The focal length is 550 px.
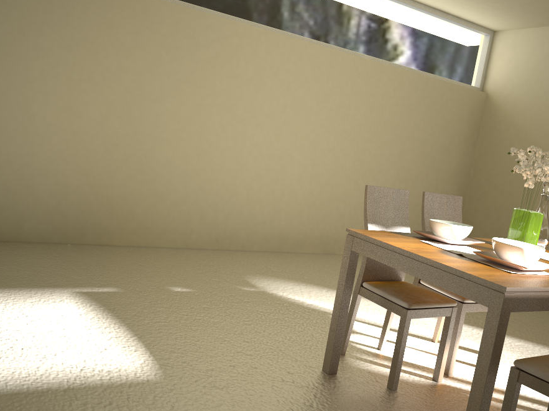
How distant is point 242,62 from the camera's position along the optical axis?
5254 mm

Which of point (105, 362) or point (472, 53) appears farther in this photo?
point (472, 53)

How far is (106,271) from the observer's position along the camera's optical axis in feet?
13.7

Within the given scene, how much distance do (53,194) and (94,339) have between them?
2.11m

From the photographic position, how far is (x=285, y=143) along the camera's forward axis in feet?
18.6

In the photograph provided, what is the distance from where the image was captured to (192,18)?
4.94 m

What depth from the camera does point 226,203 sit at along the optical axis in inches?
215

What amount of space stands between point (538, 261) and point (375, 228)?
895mm

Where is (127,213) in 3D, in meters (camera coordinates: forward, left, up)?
(4.99, 1.32, -0.08)

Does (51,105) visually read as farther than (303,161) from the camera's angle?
No

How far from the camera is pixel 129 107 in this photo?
4.82 m

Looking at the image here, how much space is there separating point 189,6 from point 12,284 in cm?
288

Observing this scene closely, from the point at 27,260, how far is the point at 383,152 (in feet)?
12.9

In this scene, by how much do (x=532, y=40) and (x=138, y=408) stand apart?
20.4 feet

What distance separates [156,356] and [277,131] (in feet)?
10.5

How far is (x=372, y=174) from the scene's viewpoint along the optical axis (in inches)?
248

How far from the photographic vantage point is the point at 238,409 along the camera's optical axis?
2431 millimetres

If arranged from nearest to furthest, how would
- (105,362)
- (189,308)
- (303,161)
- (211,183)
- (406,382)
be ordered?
(105,362)
(406,382)
(189,308)
(211,183)
(303,161)

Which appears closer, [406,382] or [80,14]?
[406,382]

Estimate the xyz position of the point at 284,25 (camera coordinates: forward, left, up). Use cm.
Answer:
(553, -10, 181)

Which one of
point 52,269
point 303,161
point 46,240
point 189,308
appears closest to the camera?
point 189,308

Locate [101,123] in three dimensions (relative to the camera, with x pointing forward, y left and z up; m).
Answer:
(4.73, 1.47, 0.70)

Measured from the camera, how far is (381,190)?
3.23 metres
